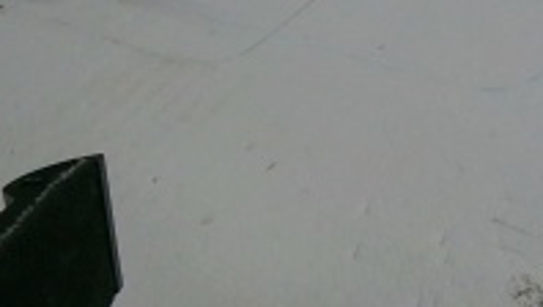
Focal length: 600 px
Query: Depth reading at point (335, 220)?
[A] 2.3 cm
[B] 20.3 cm
[C] 4.7 cm
[D] 9.8 cm
Result: B
Query: what is distance of point (80, 64) to the camera
[A] 30.2 cm
[B] 17.5 cm
Result: A
Query: Depth check: which is nearer the camera, point (434, 228) or point (113, 102)?
[A] point (113, 102)
[B] point (434, 228)
Result: B
Query: what is distance of point (431, 195) to the camera
[A] 20.4 cm
[B] 10.3 cm
Result: A
Query: distance from camera to point (467, 223)?
[A] 9.2 cm
[B] 19.3 cm
[C] 4.3 cm
[D] 2.1 cm
Result: B
Query: From this vantage point, how far off is point (401, 253)?
[A] 26.8 cm
[B] 18.9 cm
[C] 38.0 cm
[D] 54.0 cm
Result: B
Query: How far does point (113, 102) sit from point (431, 195)?
[A] 14.9 cm
[B] 10.4 cm
Result: A
